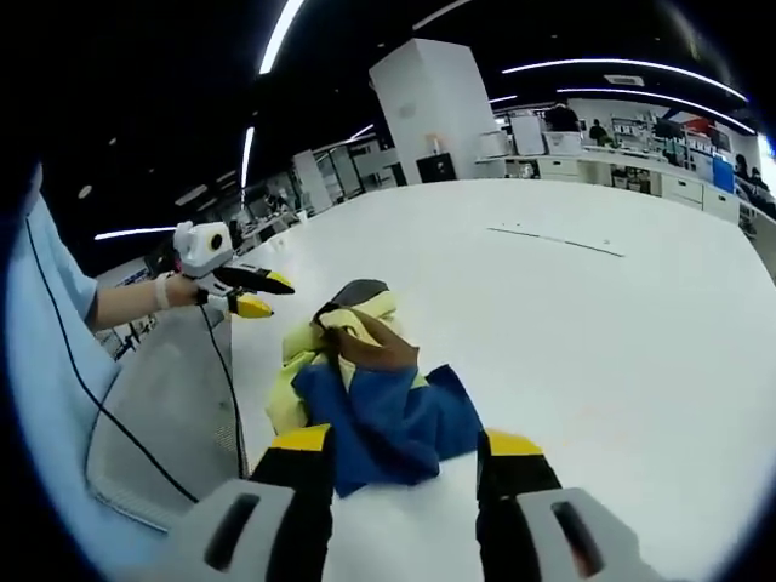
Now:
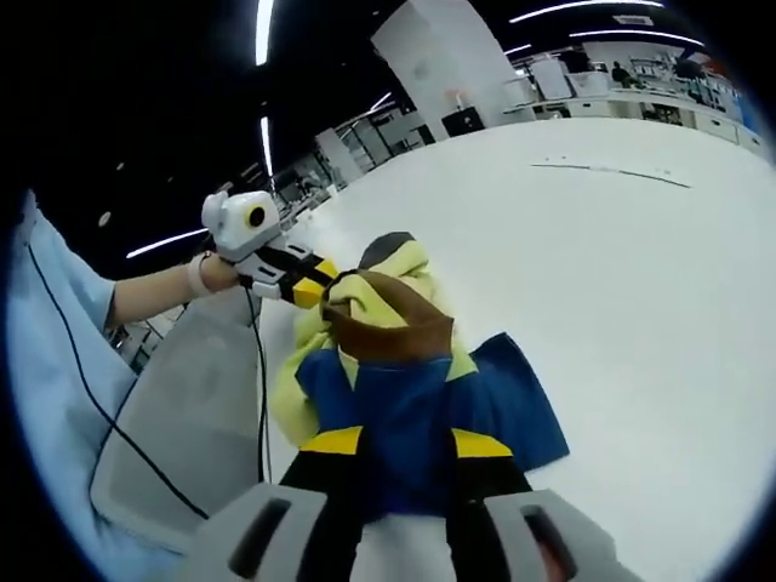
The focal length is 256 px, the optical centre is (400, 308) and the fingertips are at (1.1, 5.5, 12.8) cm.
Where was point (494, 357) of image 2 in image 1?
[439, 381]
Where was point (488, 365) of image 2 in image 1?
[438, 384]
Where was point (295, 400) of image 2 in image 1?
[290, 401]
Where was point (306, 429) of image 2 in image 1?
[297, 421]
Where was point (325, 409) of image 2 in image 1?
[318, 408]
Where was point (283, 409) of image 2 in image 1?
[278, 407]
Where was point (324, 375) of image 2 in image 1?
[321, 383]
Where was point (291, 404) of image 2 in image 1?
[286, 404]
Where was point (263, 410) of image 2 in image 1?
[236, 408]
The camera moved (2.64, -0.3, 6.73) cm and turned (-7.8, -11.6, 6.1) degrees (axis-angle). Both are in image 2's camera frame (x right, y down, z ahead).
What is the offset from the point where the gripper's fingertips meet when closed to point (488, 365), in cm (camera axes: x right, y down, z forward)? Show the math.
In image 1: (438, 384)
Lens distortion: small
Without the rotation = (438, 384) rotated by (7.8, 11.6, -6.1) degrees = (498, 343)
Parallax in y = 343 - 365 = -22 px
Pixels from centre = 343 - 308 = 35 px
Depth = (focal length × move down - pixels from centre × move ahead) / parallax = (256 × (-0.3) - 35 × 6.73) / (-22) = (-76.8 - 235.55) / (-22) = -312.35 / (-22) = 14.2 cm
Right of the camera ≈ 5.1 cm
Down from the camera ≈ 3.3 cm
From the fingertips = (right, down, depth) - fingertips = (5.1, 3.3, 14.2) - (1.1, 5.5, 12.8) = (4.0, -2.2, 1.4) cm
Between the fingers? no
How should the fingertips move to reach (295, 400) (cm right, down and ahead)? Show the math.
In image 1: (290, 401)
Lens distortion: large, but it mostly cancels out here
Without the rotation = (290, 401) rotated by (7.8, 11.6, -6.1) degrees = (358, 366)
Parallax in x = 358 - 295 = 63 px
Pixels from centre = 358 - 400 = -42 px
Depth = (focal length × move right - pixels from centre × move ahead) / parallax = (256 × 2.64 - (-42) × 6.73) / 63 = (675.84 - (-282.66)) / 63 = 958.5 / 63 = 15.2 cm
Right of the camera ≈ -7.0 cm
Down from the camera ≈ 6.1 cm
From the fingertips = (right, down, depth) - fingertips = (-7.0, 6.1, 15.2) - (1.1, 5.5, 12.8) = (-8.1, 0.6, 2.4) cm
Between the fingers? no
